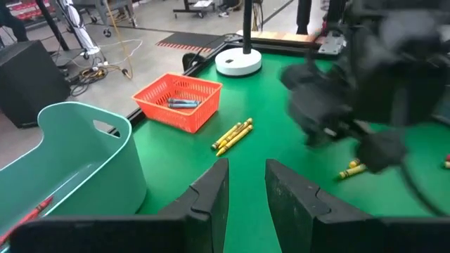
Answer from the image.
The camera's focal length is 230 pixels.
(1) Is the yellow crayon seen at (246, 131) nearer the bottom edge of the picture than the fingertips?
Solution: no
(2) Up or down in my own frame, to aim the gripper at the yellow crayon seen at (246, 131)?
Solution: down
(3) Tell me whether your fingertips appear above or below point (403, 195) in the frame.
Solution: above
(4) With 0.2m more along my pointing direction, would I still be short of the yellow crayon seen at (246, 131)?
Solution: yes
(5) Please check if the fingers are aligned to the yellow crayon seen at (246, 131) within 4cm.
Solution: no
